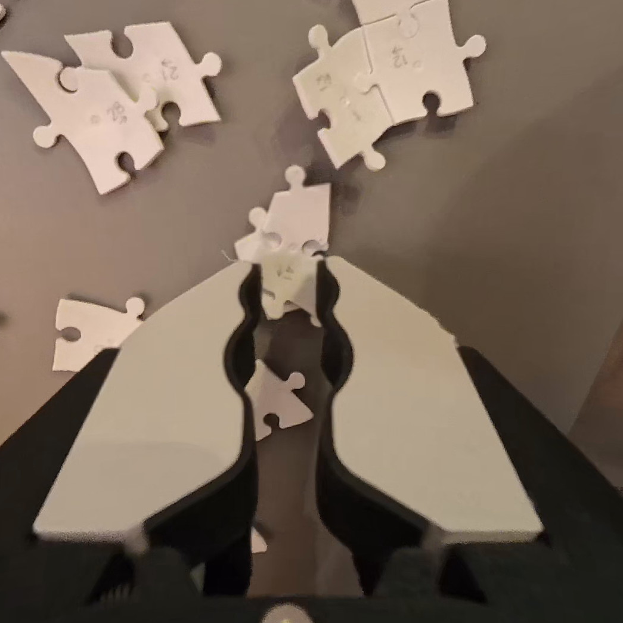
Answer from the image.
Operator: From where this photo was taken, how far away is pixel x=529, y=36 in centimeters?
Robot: 14.2 cm
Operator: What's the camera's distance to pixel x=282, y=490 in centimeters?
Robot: 17.6 cm
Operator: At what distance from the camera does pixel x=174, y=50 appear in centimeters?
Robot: 12.5 cm
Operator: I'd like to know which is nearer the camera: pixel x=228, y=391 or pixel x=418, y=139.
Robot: Pixel x=228, y=391
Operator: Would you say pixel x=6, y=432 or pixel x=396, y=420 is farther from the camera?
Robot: Pixel x=6, y=432
